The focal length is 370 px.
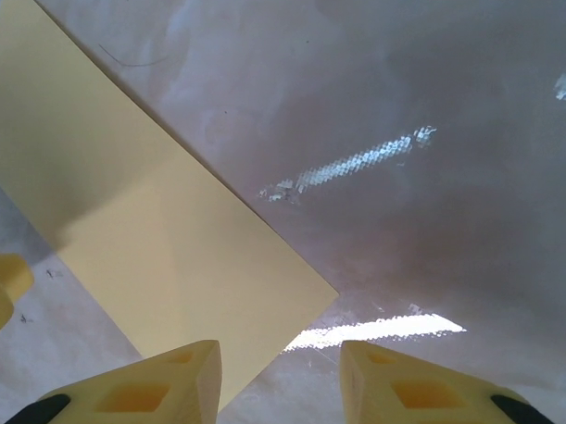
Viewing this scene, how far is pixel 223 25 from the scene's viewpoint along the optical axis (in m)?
0.11

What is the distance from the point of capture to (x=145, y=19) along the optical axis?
12.5 cm

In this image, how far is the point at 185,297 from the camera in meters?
0.15

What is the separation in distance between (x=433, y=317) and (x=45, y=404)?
96 millimetres

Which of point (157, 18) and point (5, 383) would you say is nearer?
point (157, 18)

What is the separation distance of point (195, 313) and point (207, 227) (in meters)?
0.04

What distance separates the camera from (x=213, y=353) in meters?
0.08

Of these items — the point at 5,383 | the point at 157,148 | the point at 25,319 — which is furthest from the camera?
the point at 5,383

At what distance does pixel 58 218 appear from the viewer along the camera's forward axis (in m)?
0.17

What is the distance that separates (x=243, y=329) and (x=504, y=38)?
11.9 centimetres

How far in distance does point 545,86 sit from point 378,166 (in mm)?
41

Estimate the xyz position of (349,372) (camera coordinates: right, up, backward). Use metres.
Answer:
(0.015, -0.036, -0.081)

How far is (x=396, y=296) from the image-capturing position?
0.11m

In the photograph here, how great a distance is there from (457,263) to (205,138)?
0.09m

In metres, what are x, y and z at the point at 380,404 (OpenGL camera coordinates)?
(0.016, -0.032, -0.061)

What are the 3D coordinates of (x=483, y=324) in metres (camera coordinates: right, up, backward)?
(0.055, -0.031, -0.100)

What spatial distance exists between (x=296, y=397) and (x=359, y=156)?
9.1 cm

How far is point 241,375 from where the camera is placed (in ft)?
0.47

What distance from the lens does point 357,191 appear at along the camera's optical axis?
0.351 feet

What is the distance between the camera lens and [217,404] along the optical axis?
0.09 meters

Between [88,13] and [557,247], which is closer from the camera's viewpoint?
[557,247]

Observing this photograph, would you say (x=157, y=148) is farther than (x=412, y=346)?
Yes

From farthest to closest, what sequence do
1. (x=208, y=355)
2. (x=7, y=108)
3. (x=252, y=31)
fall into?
(x=7, y=108) → (x=252, y=31) → (x=208, y=355)
